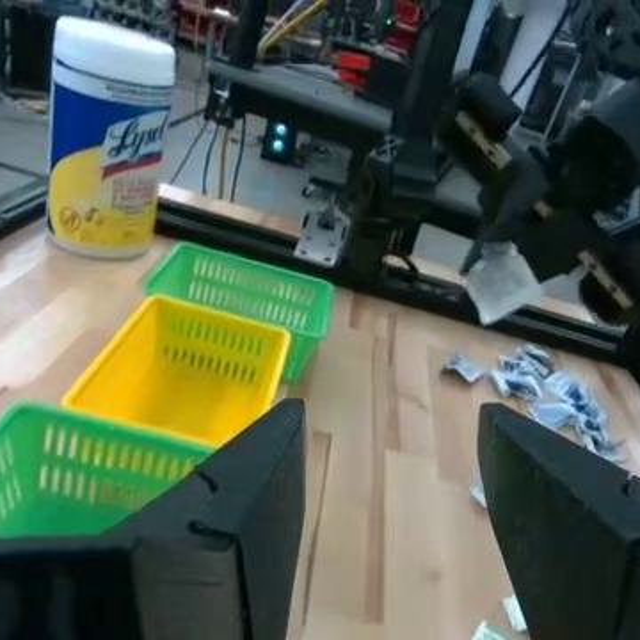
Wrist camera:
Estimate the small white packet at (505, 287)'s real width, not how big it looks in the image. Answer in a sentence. The true width of the small white packet at (505, 287) is 4.1 centimeters.
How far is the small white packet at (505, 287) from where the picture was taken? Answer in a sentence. Relative to the camera, the small white packet at (505, 287) sits at a depth of 36.4 centimeters.
